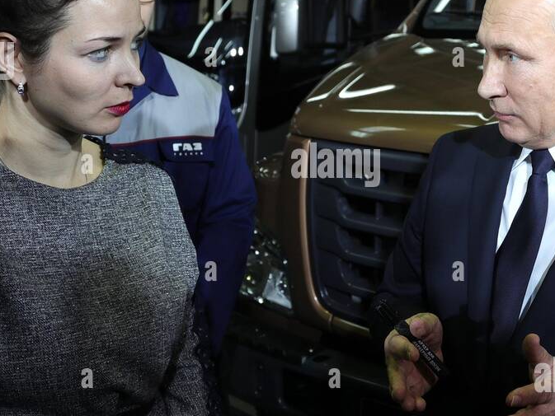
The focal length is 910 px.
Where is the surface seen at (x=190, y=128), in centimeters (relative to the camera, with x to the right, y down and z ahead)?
(-26, -23, 270)

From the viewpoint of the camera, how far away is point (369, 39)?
8.11 meters

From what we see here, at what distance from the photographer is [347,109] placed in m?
2.99

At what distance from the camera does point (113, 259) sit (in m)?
1.72

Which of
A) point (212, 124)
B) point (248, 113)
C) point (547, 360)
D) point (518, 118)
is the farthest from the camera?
point (248, 113)

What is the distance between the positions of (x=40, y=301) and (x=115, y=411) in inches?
10.9

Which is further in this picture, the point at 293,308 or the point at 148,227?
the point at 293,308

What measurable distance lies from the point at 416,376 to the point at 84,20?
3.21ft

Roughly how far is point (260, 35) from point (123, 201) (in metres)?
5.59

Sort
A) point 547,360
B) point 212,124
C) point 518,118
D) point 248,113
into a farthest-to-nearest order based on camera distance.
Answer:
point 248,113 → point 212,124 → point 518,118 → point 547,360

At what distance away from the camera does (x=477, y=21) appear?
3.47m

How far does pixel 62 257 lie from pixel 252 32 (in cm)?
573

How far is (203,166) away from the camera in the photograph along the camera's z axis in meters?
2.75

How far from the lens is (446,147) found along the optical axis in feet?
7.05

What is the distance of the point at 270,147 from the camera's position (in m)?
7.52

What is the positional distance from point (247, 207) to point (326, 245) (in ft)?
1.22

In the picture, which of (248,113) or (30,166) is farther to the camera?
(248,113)

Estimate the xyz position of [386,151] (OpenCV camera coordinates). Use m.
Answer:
(0.34, -0.17, 2.82)

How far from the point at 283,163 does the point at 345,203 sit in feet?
0.95

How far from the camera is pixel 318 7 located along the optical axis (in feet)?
26.0

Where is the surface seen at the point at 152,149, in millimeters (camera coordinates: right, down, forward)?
(-359, -170, 2674)

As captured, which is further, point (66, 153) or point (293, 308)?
point (293, 308)

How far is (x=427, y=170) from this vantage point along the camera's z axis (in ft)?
7.08
